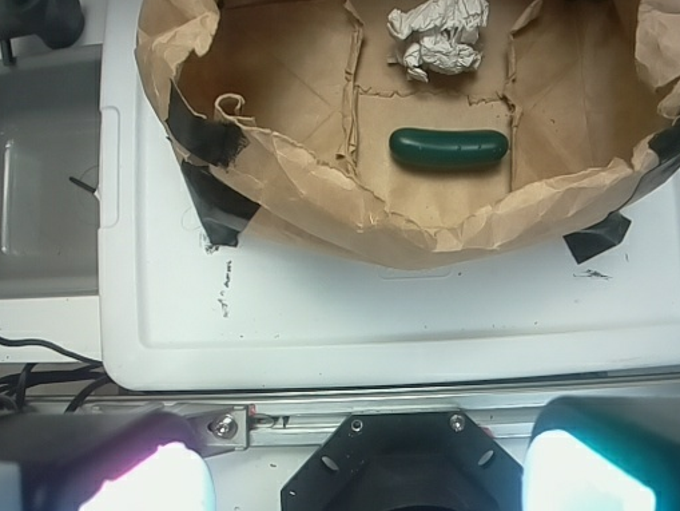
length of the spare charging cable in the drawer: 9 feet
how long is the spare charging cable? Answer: 9 feet
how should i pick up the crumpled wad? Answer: pinch it gently so it doesn't get squashed any further.
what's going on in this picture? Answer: a robot gripper is over an open brown paper bag taped to a white plastic surface, with a dark green sausage-shaped object and a crumpled wad inside the bag.
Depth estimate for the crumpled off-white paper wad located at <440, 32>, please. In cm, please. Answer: 28.1
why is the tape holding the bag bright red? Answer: it isn't, the tape is black
